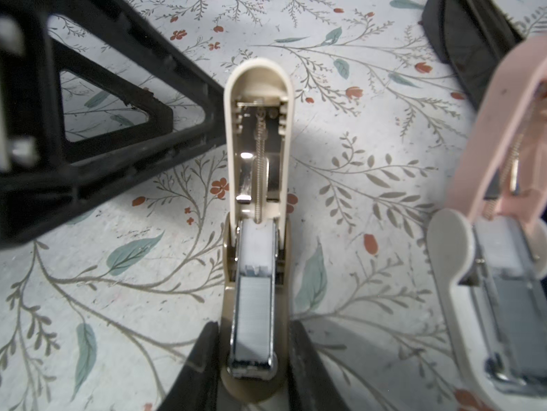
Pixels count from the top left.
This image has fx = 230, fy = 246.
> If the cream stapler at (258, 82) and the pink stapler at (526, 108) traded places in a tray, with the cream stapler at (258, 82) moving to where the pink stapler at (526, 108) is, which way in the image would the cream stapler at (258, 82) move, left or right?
Right.
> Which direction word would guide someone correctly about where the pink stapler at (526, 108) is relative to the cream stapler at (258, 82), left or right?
Right.
